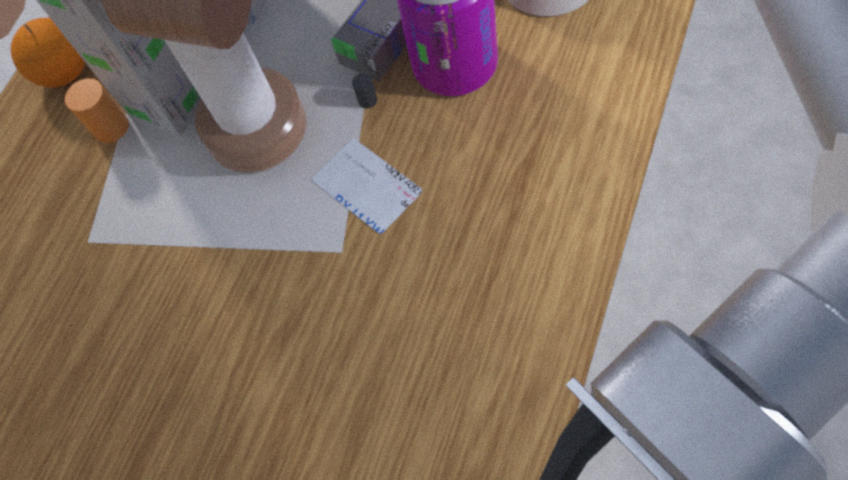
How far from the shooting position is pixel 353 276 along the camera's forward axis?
0.671 metres

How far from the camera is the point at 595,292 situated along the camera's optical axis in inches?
25.15

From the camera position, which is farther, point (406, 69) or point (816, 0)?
point (406, 69)

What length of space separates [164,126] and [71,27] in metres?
0.131

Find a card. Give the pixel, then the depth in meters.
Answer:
(367,185), 0.705 meters

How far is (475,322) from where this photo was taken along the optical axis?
0.641m

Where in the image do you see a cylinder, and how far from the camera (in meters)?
(97, 110), 0.720 meters

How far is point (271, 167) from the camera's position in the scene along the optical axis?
721 millimetres

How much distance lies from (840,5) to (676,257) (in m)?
1.248

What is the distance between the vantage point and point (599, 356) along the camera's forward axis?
4.979ft

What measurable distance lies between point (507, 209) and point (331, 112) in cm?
19.0

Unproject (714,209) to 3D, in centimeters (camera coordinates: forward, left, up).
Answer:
(161.5, -57.6, 6.1)

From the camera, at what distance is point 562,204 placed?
0.675m

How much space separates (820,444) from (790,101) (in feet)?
2.329

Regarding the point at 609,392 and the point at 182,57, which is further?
the point at 182,57

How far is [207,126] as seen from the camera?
2.332 ft

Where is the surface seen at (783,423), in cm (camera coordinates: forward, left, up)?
(33.9, -15.0, -7.6)

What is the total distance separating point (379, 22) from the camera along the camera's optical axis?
734 mm
